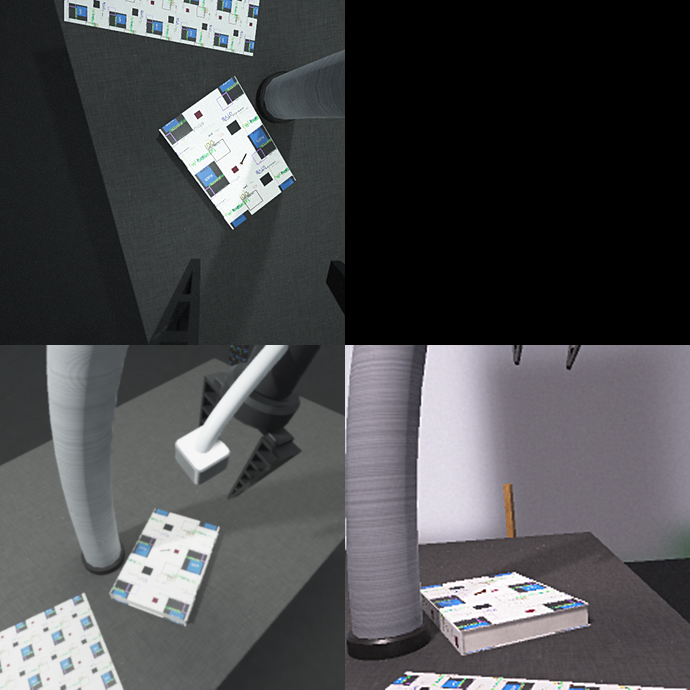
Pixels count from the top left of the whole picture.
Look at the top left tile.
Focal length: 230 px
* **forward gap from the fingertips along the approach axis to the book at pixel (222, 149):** 294 mm.
